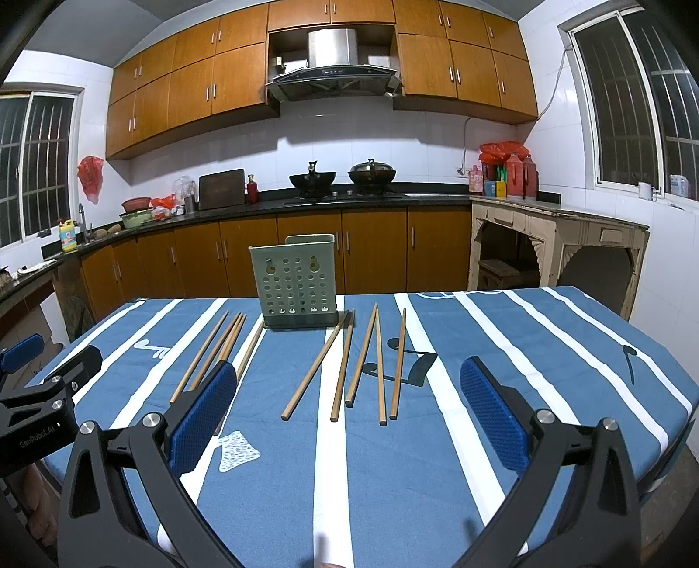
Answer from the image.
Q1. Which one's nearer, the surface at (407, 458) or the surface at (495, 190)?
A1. It's the surface at (407, 458).

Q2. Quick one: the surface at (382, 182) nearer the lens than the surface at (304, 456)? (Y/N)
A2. N

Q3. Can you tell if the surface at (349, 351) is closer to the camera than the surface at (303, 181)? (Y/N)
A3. Y

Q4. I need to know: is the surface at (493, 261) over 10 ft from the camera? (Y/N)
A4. N

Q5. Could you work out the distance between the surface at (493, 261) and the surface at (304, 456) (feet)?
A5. They're about 5 ft apart.

